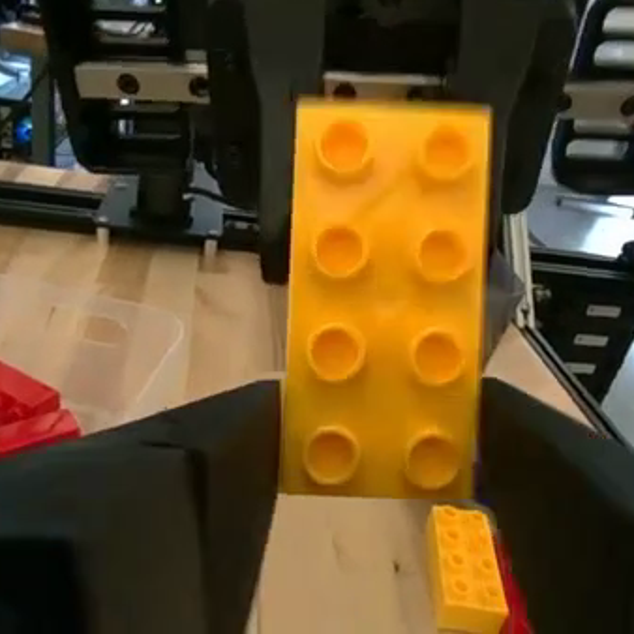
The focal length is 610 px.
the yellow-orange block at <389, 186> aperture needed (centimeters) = 3.2
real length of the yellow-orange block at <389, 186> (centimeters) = 6.5
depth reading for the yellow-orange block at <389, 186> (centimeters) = 10.1
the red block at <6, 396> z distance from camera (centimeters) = 34.4
